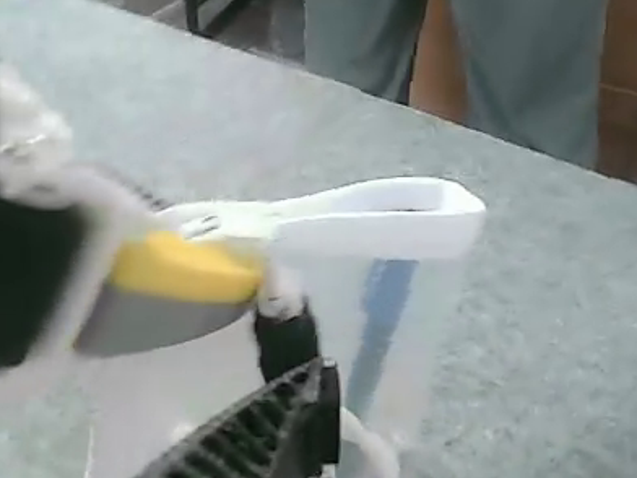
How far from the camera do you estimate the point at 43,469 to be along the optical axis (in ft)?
1.230

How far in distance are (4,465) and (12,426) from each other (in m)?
0.022

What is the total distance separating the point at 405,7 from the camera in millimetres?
843

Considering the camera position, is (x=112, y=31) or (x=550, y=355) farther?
(x=112, y=31)

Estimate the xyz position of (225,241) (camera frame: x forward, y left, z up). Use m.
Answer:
(0.196, 0.024, -0.001)

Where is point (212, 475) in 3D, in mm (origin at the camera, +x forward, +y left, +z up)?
(101, 14, -32)

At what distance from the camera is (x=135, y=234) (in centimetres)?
15.2

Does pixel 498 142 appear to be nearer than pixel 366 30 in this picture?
Yes

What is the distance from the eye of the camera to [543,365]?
402mm

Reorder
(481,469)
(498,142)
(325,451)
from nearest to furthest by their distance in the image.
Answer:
(325,451)
(481,469)
(498,142)

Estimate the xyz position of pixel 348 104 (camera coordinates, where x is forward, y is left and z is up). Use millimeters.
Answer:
(569, -23, 103)

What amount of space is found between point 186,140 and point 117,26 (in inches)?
6.67

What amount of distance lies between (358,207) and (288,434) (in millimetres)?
118

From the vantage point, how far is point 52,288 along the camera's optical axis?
14.1 centimetres

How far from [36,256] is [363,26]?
759 millimetres

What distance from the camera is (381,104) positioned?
22.37 inches

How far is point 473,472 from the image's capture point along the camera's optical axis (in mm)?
361

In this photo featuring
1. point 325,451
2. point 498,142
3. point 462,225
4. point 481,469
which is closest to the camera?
point 325,451

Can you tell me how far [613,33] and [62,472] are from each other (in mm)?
944

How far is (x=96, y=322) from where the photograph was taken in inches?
5.99

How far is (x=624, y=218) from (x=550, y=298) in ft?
0.306

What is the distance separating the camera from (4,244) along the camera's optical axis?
5.34 inches
